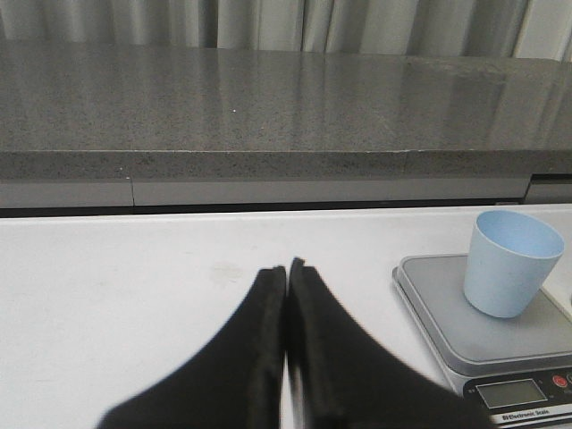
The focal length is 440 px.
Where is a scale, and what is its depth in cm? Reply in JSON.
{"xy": [509, 365], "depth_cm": 37.4}
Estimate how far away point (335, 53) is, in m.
1.127
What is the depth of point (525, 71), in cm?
105.7
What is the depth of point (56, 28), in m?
1.038
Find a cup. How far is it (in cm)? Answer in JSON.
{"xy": [505, 255], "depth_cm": 36.8}
